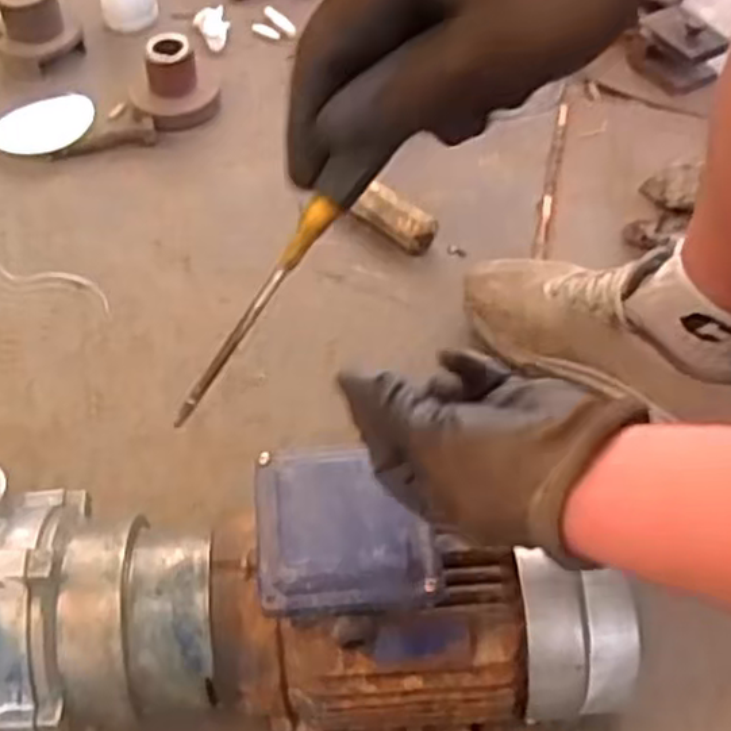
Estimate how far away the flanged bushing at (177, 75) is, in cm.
115.4
